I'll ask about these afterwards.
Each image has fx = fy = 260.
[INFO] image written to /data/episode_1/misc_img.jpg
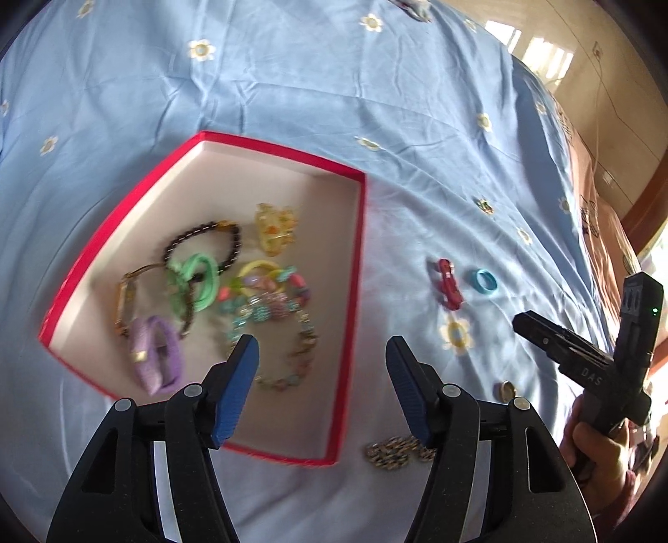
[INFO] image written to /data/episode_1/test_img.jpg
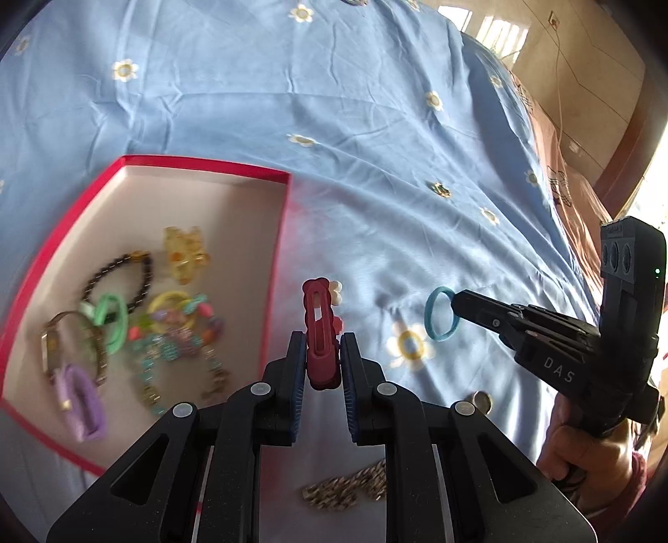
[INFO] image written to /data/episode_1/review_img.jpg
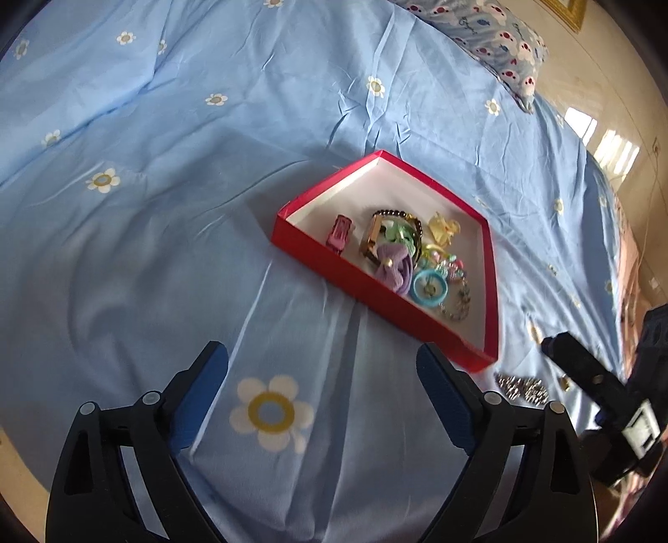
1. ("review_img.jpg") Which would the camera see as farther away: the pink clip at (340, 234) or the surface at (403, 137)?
The surface at (403, 137).
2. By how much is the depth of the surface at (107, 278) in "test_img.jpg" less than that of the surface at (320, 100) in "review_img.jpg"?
27.1 cm.
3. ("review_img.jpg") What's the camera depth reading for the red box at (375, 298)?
18.4 cm.
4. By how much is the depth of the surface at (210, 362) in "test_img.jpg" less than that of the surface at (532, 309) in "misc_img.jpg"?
11.3 cm.
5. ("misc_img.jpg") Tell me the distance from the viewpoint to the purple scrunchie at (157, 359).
12.6 cm.
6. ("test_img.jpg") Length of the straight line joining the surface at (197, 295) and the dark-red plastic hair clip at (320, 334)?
10.5 cm.
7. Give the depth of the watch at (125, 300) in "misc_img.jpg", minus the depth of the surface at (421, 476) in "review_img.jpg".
2.8 cm.
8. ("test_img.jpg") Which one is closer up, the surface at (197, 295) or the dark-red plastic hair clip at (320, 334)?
The dark-red plastic hair clip at (320, 334).
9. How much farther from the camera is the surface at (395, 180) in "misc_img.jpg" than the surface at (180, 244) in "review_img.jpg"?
14.5 cm.
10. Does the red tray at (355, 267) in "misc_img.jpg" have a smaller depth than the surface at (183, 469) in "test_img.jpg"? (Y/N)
N.
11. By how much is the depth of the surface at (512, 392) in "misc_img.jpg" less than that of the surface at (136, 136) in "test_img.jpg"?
8.8 cm.
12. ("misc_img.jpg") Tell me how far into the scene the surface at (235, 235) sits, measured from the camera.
20.7 cm.
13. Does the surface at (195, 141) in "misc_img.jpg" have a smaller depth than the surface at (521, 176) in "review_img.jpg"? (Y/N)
Y.
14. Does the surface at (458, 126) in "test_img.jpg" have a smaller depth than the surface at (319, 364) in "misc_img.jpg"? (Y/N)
N.
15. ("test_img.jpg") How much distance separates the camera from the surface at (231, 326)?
16.6 cm.
